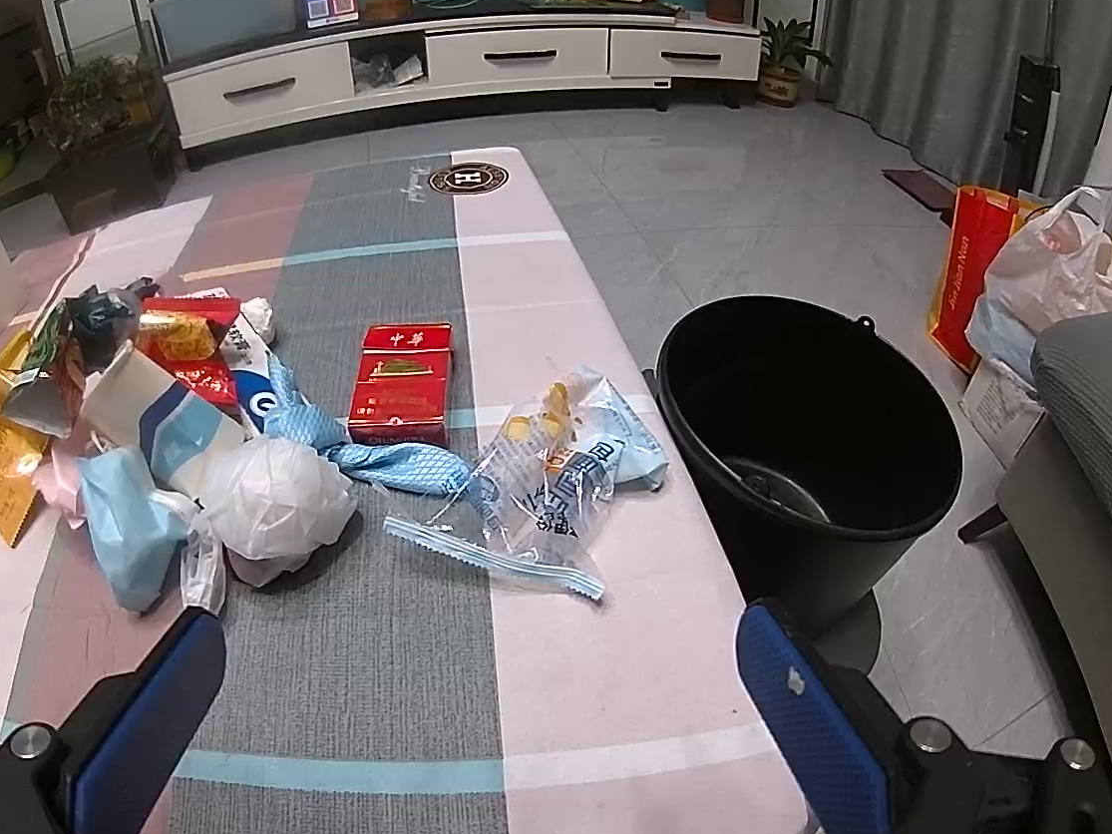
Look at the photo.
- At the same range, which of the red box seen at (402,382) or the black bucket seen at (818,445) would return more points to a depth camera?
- the black bucket
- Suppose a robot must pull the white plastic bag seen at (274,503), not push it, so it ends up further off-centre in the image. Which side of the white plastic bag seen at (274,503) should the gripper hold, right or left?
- left
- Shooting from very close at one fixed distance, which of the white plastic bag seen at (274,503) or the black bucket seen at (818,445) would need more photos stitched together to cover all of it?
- the black bucket
